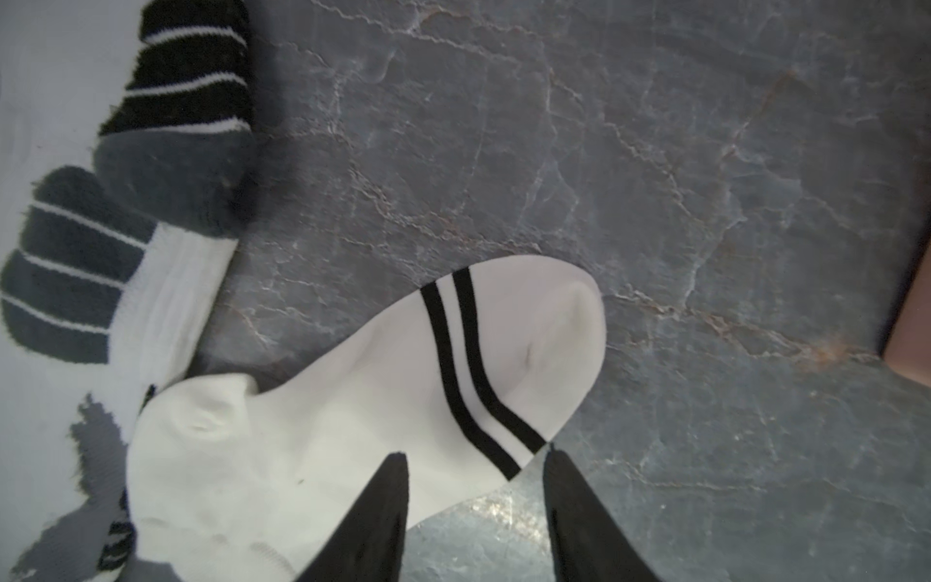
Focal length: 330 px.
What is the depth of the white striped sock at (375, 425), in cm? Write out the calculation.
Real size ≈ 18.8 cm
Edge pixels: (132, 523), (606, 333)
Apparent size = √((606 - 132)² + (523 - 333)²) = 511 px
Distance = focal length · real size / apparent size = 330 · 18.8 / 511 = 12.1 cm
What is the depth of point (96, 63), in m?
0.107
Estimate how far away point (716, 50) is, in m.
0.121
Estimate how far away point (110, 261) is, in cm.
11.1
